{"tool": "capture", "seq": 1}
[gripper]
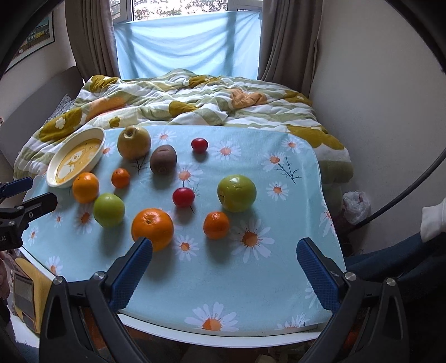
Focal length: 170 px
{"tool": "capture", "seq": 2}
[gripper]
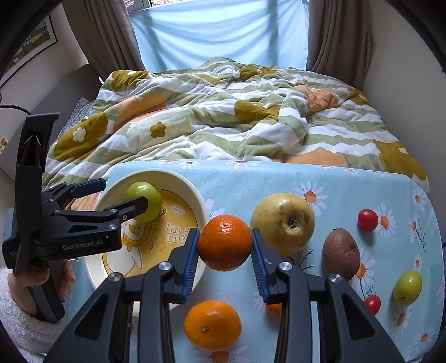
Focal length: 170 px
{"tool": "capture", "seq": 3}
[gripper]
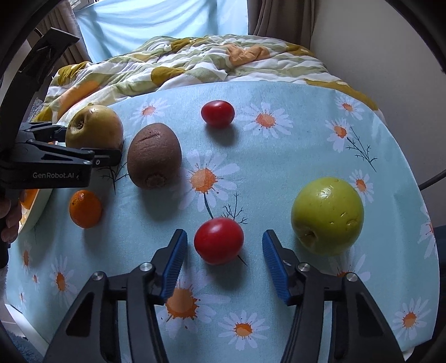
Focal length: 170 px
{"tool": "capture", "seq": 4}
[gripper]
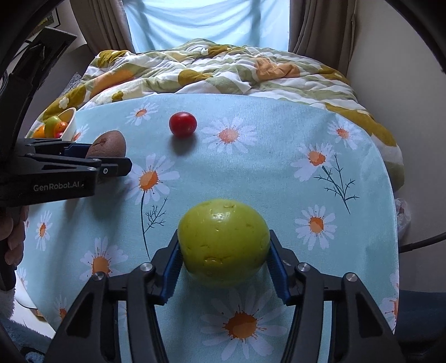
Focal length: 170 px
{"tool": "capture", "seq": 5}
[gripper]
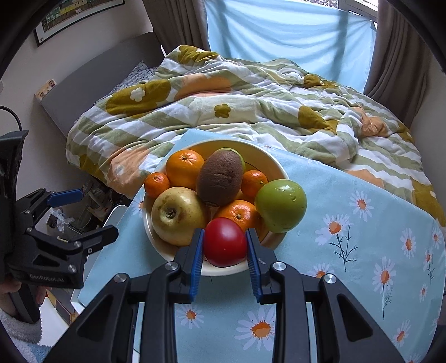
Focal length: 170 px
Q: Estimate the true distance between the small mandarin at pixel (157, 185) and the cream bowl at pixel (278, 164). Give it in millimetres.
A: 165 mm or so.
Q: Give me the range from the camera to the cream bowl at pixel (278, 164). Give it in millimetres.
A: Looks like 226 mm.
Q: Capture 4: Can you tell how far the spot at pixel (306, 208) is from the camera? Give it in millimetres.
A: Around 137 mm.
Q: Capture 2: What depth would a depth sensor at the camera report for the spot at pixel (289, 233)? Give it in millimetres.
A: Roughly 148 mm.
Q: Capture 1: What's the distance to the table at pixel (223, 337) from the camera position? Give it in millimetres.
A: Depth: 151 mm.
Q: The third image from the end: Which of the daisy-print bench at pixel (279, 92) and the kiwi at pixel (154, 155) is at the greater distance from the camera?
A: the daisy-print bench
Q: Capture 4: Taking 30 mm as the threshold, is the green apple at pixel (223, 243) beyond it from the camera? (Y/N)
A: Y.
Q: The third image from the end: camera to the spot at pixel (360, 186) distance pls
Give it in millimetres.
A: 137 mm from the camera.
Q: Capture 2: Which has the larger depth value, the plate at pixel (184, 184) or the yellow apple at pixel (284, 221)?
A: It would be the plate.
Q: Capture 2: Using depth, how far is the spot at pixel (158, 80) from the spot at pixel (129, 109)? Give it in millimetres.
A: Straight line: 187 mm.
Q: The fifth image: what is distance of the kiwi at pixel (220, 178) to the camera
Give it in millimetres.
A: Somewhere near 177 mm.
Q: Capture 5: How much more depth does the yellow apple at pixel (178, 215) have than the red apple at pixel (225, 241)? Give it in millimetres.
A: About 71 mm further away.
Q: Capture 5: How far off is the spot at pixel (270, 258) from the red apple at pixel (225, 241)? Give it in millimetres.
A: Around 31 mm, point to point.
